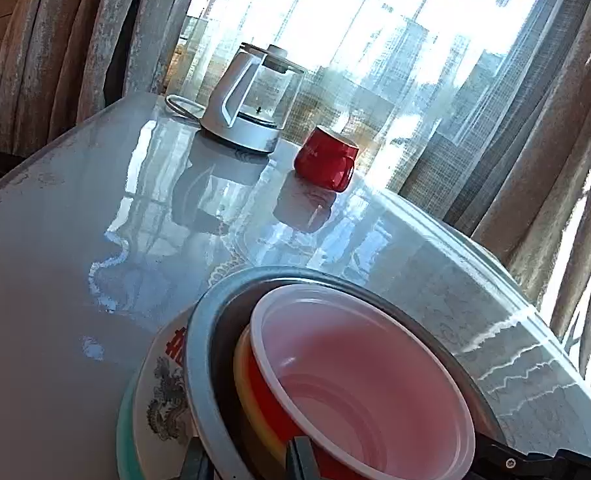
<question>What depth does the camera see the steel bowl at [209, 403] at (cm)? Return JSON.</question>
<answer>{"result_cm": 11.2}</answer>
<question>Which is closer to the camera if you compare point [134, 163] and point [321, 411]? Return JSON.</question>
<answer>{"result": "point [321, 411]"}</answer>
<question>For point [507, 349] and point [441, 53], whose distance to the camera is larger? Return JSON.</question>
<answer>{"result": "point [441, 53]"}</answer>
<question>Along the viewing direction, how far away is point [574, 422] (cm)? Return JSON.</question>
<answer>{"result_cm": 44.1}</answer>
